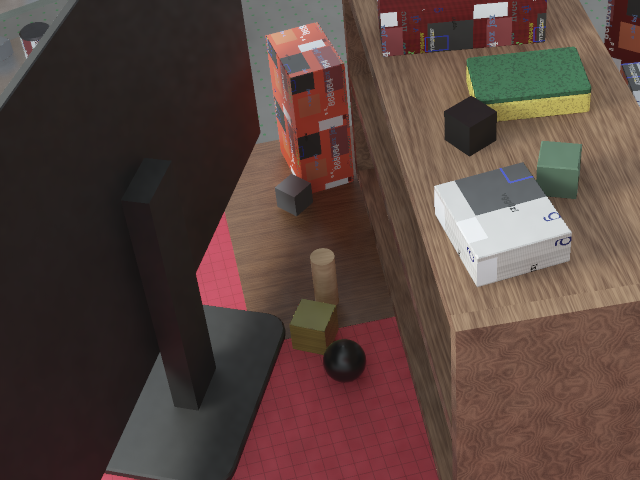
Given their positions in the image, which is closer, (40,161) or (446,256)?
(40,161)

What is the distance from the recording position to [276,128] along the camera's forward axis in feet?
9.98

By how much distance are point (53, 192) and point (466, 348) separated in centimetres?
32.0

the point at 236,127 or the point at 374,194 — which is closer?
the point at 236,127

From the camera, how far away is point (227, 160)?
1.27m

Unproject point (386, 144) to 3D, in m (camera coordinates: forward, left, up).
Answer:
(1.238, -0.067, 0.096)

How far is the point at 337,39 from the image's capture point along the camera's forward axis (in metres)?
3.30

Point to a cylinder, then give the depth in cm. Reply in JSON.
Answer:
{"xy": [324, 276], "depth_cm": 125.2}

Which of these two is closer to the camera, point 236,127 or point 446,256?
point 446,256

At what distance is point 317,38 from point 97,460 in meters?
0.55

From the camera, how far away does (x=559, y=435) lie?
97.3 centimetres

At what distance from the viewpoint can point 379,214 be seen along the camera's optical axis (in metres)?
1.36

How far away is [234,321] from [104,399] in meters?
0.26

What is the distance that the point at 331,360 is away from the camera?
1188 millimetres

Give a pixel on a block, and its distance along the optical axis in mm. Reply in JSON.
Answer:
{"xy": [559, 169], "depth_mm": 942}

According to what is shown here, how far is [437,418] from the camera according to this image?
3.776ft

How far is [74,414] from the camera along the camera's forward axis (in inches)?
38.37

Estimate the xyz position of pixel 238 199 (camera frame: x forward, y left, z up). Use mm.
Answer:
(1424, 94, 47)

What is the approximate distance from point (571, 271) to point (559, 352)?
0.06 m
